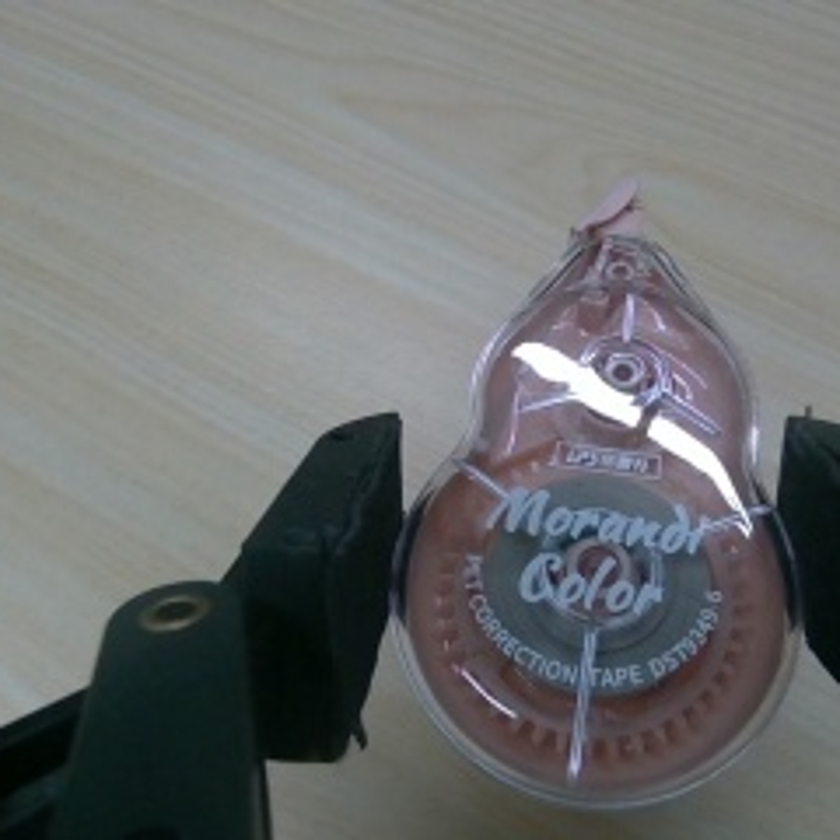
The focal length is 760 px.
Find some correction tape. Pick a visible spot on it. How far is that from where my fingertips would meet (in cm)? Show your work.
Where the fingertips would meet: at (583, 478), depth ≈ 11.2 cm
Correction tape: at (600, 635), depth ≈ 7.8 cm
Ahead = object depth − fingertip depth = 7.8 − 11.2 = -3.4 cm
Right of the fingertips ≈ -0.1 cm
Down from the fingertips ≈ 1.4 cm
Distance = √(ahead² + right² + down²) = √((-3.4)² + (-0.1)² + 1.4²) = 3.7 cm
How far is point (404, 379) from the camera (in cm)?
17.7
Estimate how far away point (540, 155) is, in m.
0.219
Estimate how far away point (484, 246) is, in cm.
20.0
